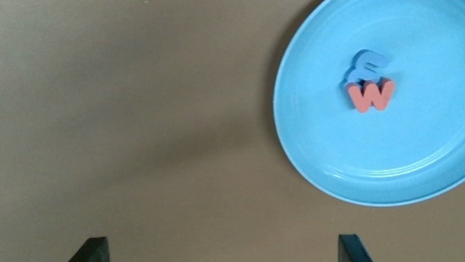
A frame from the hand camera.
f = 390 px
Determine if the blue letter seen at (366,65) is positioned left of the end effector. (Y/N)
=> N
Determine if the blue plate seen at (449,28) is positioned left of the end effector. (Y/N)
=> N
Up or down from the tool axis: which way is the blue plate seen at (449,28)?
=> It's up.
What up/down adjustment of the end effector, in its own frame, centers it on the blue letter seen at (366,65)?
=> You need 7.0 cm up.
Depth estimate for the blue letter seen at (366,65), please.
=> Close to 30.4 cm.
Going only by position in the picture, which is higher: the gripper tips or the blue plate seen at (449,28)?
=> In the picture, the blue plate seen at (449,28) appears higher than the gripper tips.
